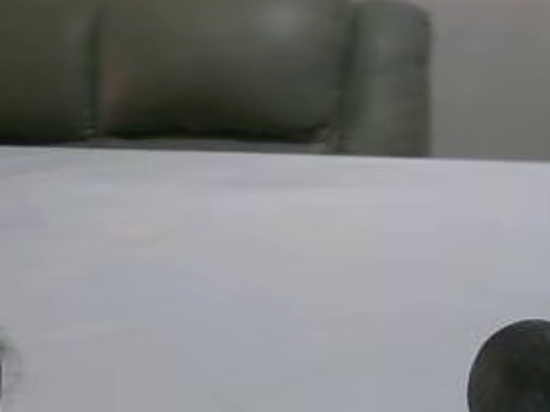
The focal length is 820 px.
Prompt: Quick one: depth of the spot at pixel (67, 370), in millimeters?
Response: 368 millimeters

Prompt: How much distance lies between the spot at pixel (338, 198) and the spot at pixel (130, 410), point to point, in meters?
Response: 0.446 meters

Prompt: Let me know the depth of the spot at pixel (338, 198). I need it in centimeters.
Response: 75.1 centimeters

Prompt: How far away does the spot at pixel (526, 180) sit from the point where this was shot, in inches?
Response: 31.9 inches

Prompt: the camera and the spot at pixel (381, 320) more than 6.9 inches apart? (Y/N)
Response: Y

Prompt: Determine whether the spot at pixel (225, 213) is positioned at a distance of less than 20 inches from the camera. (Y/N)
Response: N

